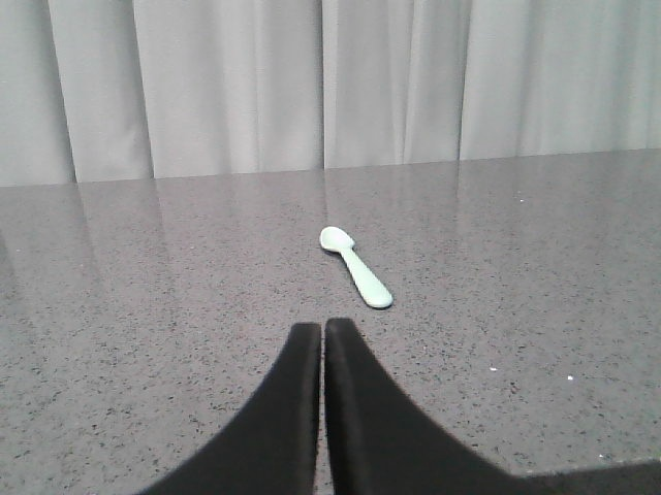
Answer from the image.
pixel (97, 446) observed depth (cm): 27.8
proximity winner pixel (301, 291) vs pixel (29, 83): pixel (301, 291)
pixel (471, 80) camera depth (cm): 82.7
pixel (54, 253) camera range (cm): 54.3
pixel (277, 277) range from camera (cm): 46.3
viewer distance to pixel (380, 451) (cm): 6.9
